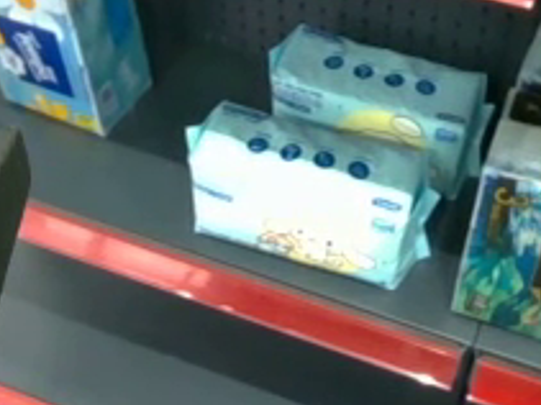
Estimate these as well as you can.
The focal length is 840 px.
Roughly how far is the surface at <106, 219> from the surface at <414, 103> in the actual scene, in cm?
30.2 cm
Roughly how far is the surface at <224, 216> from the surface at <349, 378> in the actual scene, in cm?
42.2 cm
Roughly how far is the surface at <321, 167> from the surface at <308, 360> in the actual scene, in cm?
46.2 cm
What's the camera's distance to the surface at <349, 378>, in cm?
107.4 cm
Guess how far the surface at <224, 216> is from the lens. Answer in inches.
29.0 in
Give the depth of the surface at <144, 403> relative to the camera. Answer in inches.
41.4 in
